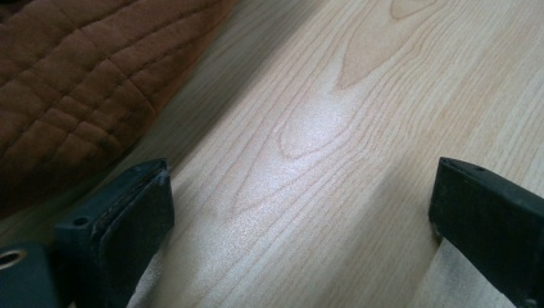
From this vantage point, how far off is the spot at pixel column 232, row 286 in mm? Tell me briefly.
It's about 104 mm away.

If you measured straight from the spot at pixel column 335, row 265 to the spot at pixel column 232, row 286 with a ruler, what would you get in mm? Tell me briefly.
It's about 40 mm.

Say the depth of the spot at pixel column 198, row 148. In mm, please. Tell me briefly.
I'd say 124 mm.

